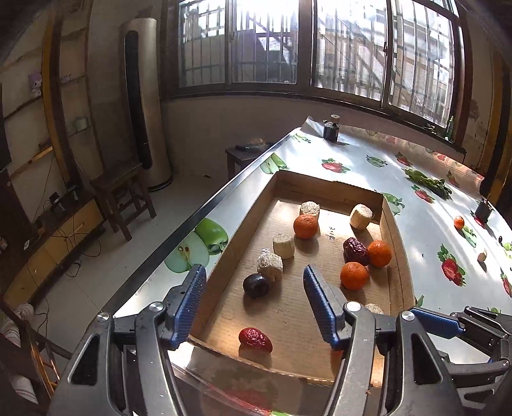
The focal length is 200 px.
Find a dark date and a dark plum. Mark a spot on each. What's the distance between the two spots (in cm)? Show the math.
Dark date: pixel (354, 250), depth: about 21.6 cm
Dark plum: pixel (255, 284), depth: about 18.7 cm
Gap across the image: about 12.4 cm
Depth gap = 21.6 - 18.7 = 2.9 cm
Distance = sqrt(gap across the image^2 + depth gap^2) = sqrt(12.4^2 + 2.9^2) = 12.7 cm
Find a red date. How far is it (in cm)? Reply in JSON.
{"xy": [255, 338], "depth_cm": 14.4}
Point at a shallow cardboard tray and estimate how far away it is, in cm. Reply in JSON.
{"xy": [388, 224], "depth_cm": 25.7}
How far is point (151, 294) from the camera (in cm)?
17.2
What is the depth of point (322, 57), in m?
1.042
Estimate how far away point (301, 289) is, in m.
0.201
